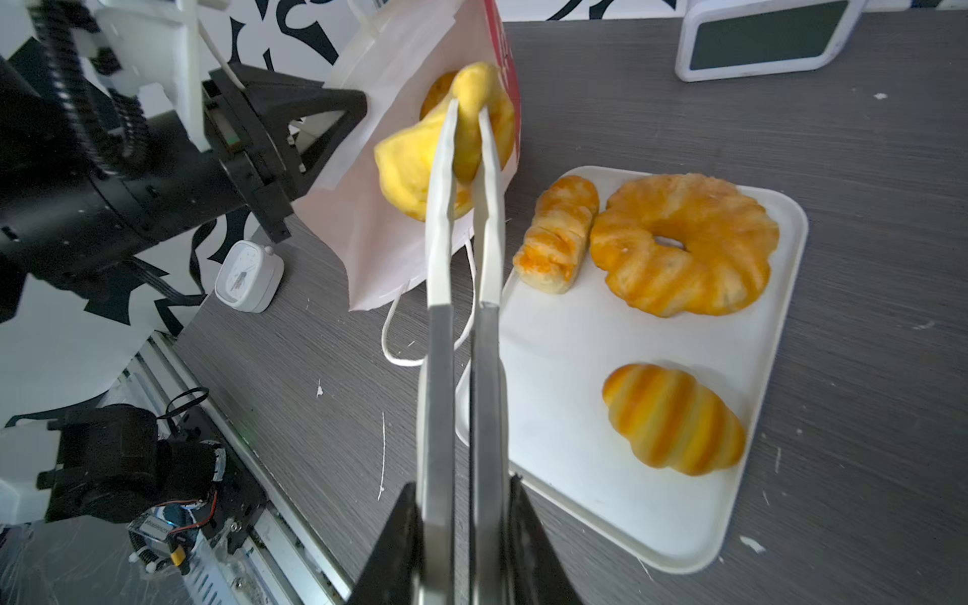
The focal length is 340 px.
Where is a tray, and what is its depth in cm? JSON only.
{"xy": [576, 341], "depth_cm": 31.9}
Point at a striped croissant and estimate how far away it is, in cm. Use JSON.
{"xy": [673, 419], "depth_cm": 22.7}
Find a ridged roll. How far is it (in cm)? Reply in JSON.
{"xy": [557, 233], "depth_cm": 32.1}
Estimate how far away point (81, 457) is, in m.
0.295
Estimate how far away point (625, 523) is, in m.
0.254
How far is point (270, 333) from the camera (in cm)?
48.0
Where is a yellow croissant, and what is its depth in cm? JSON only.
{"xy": [414, 163], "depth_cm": 13.4}
